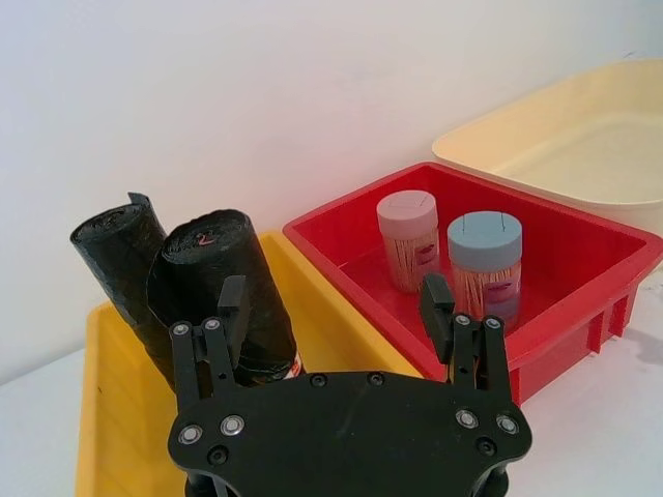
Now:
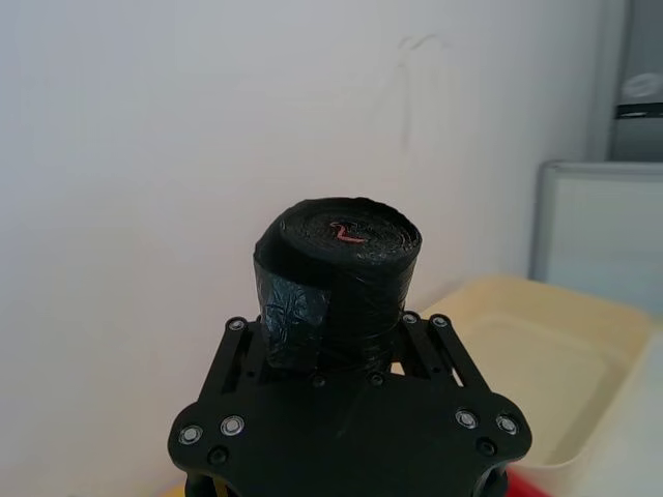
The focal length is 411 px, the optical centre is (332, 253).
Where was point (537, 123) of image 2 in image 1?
out of view
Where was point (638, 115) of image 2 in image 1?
out of view
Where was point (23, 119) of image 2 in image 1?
out of view
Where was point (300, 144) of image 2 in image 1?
out of view
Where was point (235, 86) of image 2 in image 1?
out of view
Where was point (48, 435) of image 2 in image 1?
[138, 192]
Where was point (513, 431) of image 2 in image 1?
on the gripper
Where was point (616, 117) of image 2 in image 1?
out of view
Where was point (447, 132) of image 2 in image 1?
out of view
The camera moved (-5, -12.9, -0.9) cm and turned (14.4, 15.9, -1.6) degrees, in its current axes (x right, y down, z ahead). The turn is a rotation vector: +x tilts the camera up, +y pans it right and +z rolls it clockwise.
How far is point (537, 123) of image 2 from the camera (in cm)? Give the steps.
Match in image 1: out of view, so can't triangulate
Depth ~ 76.3 cm
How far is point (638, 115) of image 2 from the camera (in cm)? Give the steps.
Match in image 1: out of view, so can't triangulate
Depth ~ 85.4 cm
